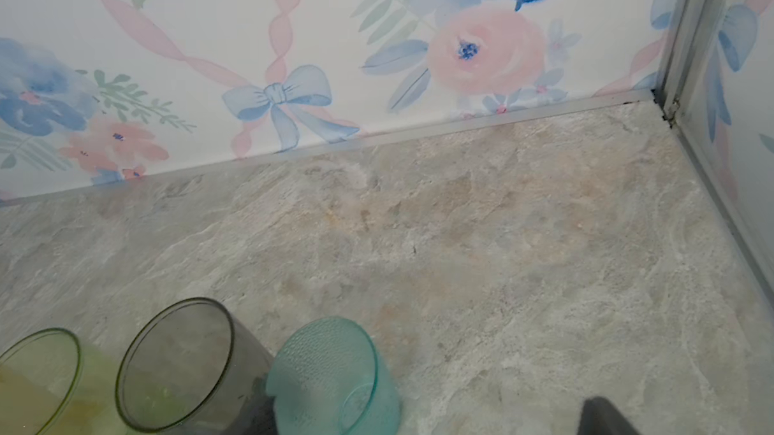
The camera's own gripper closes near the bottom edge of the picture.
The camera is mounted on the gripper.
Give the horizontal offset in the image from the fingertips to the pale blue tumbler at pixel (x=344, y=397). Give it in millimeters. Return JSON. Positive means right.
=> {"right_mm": -64}
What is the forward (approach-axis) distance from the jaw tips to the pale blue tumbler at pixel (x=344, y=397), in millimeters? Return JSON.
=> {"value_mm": 139}
